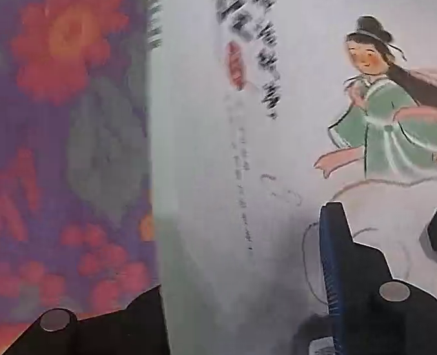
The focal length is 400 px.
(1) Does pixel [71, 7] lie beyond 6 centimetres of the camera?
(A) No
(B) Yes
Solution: B
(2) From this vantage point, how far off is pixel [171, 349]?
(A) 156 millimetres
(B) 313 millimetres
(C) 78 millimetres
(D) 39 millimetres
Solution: C
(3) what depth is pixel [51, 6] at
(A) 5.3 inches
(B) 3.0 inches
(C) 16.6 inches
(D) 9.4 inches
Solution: A
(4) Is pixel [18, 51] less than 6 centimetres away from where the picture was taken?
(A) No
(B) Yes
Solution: A
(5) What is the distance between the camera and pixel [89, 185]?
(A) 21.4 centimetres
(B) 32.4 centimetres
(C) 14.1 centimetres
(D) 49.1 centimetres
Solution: C
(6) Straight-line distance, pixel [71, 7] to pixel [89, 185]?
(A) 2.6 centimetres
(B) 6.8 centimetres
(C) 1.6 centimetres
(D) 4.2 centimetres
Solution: B
